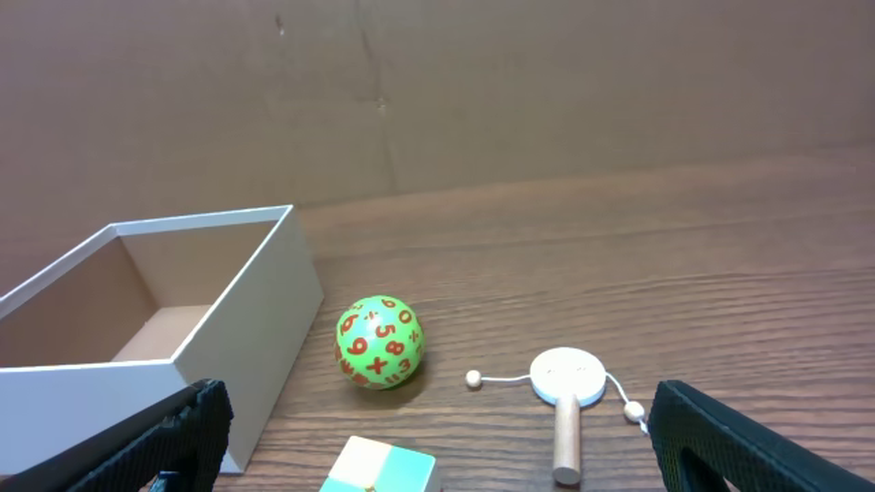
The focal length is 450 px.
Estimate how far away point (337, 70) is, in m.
0.549
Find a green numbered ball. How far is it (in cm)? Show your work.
Location: (378, 336)
Opposite edges: (346, 374), (411, 310)
Apparent size = √((411 - 346)² + (374 - 310)²) = 91 px
Actual size ≈ 6.2 cm
Depth = focal length · actual size / apparent size = 450 · 6.2 / 91 = 30.7 cm
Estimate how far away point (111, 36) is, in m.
0.537
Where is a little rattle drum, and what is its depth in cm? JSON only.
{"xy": [569, 376], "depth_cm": 30.3}
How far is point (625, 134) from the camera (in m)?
0.575
